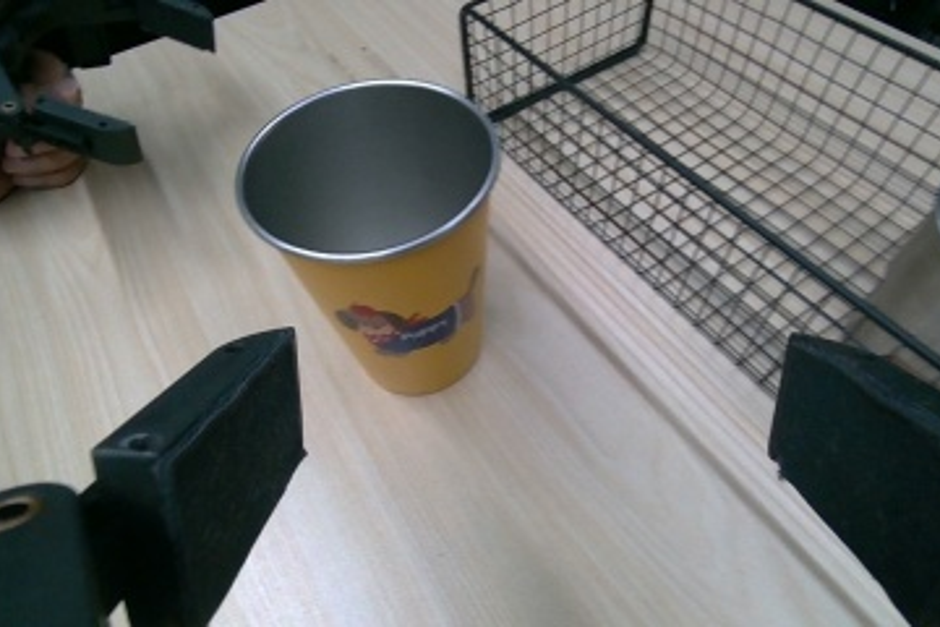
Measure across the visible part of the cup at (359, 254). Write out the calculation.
Actual span ≈ 10.0 cm
Edges: (350, 349), (376, 81)
Apparent span = √((376 − 350)² + (349 − 81)²) = 269 px
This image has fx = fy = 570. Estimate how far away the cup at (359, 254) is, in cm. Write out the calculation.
Depth = focal length × actual span / apparent span = 570 × 10.0 / 269 = 21.2 cm
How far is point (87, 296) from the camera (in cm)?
30.4
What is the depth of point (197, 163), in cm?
36.0
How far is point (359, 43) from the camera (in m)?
0.43
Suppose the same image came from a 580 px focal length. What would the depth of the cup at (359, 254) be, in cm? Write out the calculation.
Depth = focal length × actual span / apparent span = 580 × 10.0 / 269 = 21.6 cm
